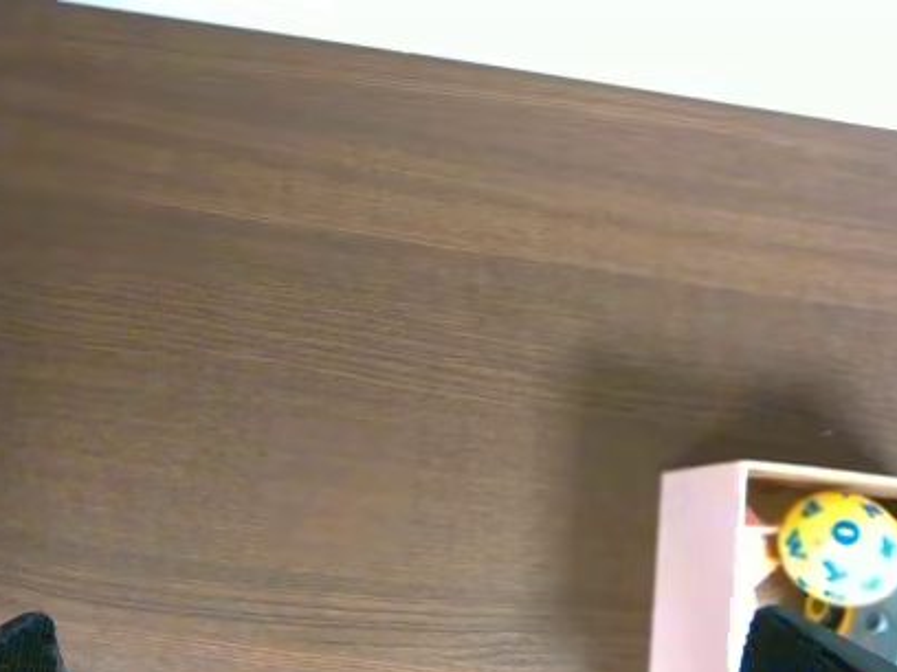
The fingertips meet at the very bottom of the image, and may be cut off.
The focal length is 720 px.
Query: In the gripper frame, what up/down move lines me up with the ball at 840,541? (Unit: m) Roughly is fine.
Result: Down by 0.17 meters.
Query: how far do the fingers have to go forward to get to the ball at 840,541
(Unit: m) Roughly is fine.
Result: 0.25 meters.
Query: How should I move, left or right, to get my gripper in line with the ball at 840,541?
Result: Right.
